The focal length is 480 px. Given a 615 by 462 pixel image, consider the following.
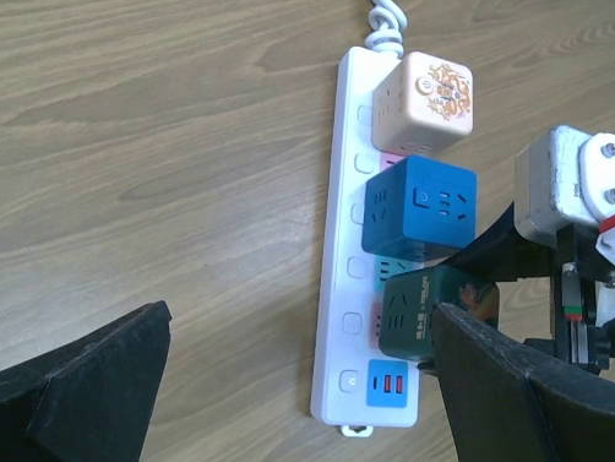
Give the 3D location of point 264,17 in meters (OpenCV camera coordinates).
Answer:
(-0.037, -0.179, 0.415)

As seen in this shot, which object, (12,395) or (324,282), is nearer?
(12,395)

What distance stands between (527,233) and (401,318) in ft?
0.462

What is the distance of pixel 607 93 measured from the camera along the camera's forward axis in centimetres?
54.2

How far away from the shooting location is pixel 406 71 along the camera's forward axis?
343 mm

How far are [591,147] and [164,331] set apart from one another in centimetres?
16.2

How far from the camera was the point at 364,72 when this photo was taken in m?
0.398

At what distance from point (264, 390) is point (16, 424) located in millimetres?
286

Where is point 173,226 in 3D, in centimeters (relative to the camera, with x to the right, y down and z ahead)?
(-9.8, -0.3, 35.3)

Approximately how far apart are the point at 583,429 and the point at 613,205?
0.131 meters

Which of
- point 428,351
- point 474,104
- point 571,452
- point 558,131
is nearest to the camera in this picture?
point 571,452

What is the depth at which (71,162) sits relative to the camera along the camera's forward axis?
13.36 inches

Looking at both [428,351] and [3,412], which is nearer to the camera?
[3,412]

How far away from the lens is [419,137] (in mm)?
356

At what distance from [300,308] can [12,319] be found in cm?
19.5

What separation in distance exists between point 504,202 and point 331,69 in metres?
0.206

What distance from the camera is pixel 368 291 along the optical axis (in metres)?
0.358

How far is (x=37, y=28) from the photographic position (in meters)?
0.352

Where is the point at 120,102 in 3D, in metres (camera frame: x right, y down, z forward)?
(-0.137, -0.094, 0.360)

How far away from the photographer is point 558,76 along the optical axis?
0.521m

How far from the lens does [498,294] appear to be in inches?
12.13

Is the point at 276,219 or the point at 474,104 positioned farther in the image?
the point at 474,104

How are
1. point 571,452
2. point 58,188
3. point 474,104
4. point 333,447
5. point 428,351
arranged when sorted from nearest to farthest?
1. point 571,452
2. point 428,351
3. point 58,188
4. point 333,447
5. point 474,104
